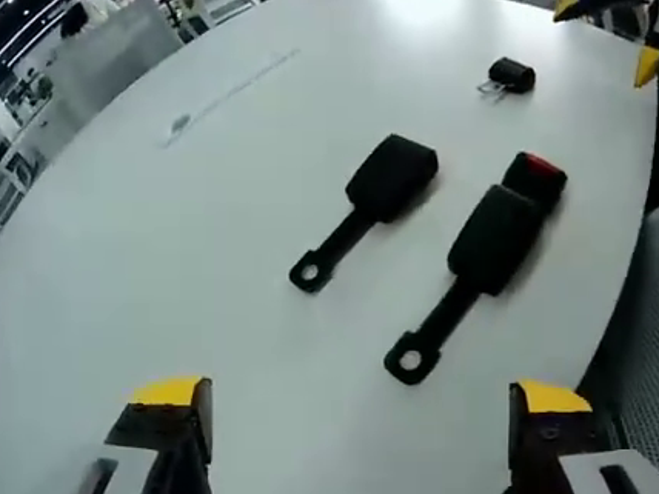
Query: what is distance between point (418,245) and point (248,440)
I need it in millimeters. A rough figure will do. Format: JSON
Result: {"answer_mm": 199}
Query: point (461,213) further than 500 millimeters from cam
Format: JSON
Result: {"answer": false}
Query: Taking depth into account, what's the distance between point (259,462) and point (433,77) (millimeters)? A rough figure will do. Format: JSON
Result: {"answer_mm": 449}
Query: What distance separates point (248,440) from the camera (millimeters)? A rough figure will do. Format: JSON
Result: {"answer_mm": 204}
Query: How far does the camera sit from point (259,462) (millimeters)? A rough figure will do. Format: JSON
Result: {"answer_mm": 193}
